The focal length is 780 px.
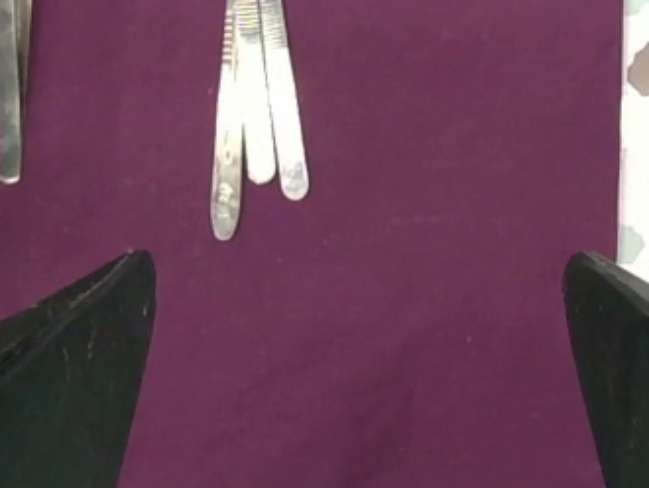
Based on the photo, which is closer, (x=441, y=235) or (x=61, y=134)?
(x=441, y=235)

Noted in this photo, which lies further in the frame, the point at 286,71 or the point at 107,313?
the point at 286,71

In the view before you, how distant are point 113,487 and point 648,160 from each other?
0.223m

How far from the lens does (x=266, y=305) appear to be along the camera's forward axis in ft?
1.011

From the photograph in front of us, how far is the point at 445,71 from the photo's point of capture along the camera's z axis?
0.290 meters

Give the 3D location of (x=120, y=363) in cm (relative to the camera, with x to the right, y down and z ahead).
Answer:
(-3.3, 1.9, 13.2)

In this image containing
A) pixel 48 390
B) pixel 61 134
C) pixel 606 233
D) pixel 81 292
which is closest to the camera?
pixel 48 390

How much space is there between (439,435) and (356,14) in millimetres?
164

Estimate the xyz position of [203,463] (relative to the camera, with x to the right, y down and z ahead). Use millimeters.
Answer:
(-47, 86, 316)

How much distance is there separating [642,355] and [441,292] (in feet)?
0.611

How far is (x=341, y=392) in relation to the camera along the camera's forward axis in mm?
302

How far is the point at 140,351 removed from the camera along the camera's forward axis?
0.143 m

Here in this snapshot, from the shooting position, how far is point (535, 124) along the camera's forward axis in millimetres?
283

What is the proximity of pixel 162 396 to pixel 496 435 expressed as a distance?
13.2 centimetres

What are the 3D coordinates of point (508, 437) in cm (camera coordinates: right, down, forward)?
(6.8, 7.1, 28.9)

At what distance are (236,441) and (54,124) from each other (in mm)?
150

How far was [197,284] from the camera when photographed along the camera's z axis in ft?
1.031

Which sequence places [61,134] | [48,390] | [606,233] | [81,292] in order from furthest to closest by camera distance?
[61,134], [606,233], [81,292], [48,390]

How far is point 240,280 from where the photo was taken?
0.310 meters

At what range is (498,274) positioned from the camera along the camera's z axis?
0.288m

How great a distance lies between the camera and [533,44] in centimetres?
28.3

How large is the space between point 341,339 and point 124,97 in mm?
132

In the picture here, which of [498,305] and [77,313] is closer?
[77,313]
